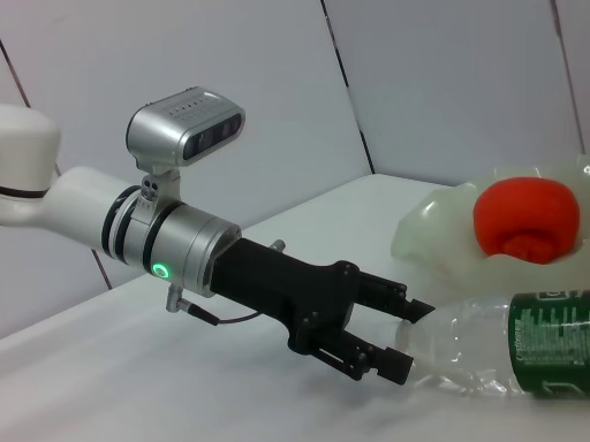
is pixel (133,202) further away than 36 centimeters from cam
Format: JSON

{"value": true}

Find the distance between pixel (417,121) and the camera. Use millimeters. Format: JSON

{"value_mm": 877}

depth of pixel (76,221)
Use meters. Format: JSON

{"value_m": 0.504}

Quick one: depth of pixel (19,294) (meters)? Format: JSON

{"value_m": 0.867}

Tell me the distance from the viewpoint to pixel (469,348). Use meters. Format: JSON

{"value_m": 0.450}

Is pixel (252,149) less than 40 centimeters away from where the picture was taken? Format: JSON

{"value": false}

